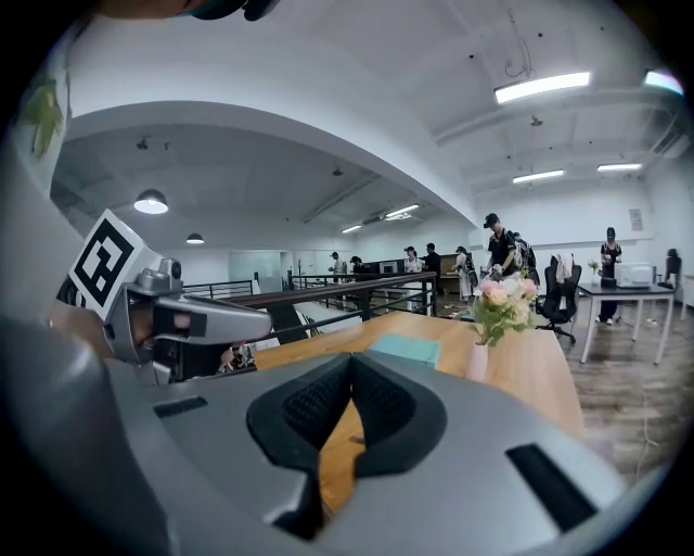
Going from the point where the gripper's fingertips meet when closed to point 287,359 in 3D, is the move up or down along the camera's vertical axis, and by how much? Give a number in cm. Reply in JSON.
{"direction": "down", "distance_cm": 28.0}

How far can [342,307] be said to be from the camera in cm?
375.1

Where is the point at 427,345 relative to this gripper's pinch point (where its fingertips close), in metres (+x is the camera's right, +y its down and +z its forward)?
(0.287, 0.217, 0.436)

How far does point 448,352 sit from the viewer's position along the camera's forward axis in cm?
52.9

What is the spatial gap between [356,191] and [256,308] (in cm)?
427.4

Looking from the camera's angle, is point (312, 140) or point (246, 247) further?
point (246, 247)

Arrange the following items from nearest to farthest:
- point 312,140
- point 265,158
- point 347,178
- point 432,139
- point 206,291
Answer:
point 312,140, point 432,139, point 265,158, point 347,178, point 206,291

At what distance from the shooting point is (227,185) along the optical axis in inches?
119.64

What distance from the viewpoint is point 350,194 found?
14.464ft

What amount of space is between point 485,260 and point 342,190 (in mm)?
4483

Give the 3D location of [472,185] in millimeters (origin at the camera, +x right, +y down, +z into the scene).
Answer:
(3217, -2345, 3469)

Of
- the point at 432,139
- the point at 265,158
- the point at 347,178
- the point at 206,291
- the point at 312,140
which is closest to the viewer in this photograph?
the point at 312,140

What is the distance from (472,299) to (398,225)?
11.285 ft

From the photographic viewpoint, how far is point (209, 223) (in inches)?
156.87

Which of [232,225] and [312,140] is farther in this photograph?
[232,225]

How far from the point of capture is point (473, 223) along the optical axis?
3.487 meters

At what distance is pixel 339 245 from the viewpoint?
578.6 centimetres

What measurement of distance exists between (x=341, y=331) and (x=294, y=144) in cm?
309.6

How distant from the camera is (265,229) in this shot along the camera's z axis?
16.397 feet

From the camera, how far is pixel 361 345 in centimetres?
66.7

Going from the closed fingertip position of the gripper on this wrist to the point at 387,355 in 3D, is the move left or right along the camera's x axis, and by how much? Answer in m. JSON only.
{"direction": "right", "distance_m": 0.131}

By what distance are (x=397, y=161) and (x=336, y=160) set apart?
1.951 meters

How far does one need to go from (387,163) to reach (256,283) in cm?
531.0

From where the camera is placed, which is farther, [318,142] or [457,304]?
[457,304]

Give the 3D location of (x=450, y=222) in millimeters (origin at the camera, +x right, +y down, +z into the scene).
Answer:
(3157, -1624, 4642)

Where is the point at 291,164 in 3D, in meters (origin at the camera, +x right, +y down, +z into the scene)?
(-1.246, -2.217, 2.869)

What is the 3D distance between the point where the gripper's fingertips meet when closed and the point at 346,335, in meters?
0.740
